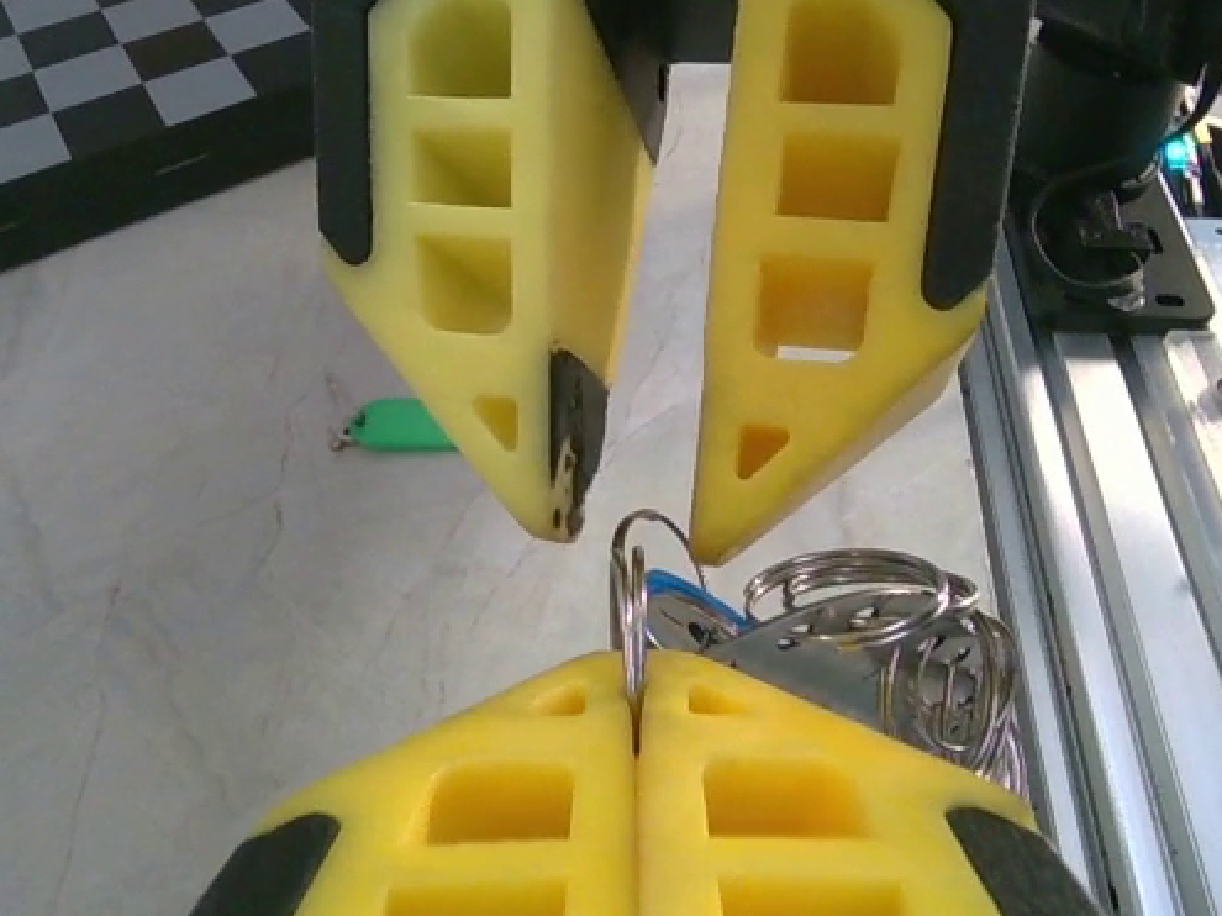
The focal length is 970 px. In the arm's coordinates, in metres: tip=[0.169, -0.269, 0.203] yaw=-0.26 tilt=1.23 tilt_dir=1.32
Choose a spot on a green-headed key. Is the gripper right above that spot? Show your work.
Green-headed key: pixel (403, 423)
Where the gripper would land: below the image
Error right in the image ≈ -0.087 m
Error up in the image ≈ 0.183 m
Image right, in the arm's axes = (cos(yaw), sin(yaw)) = (cos(-0.26), sin(-0.26)) = (0.966, -0.257)
Image up, in the arm's axes = (-sin(yaw), cos(yaw)) = (0.257, 0.966)
Move = error right · image right + error up · image up = -0.087 · (0.966, -0.257) + 0.183 · (0.257, 0.966) = (-0.037, 0.199) m
New position = tip + move = (0.169, -0.269) + (-0.037, 0.199) = (0.132, -0.070) m
Length of the move = √((-0.037)² + 0.199²) = 0.202 m
Lined up (within 0.02 m)? 0.202 ≥ 0.02, so no
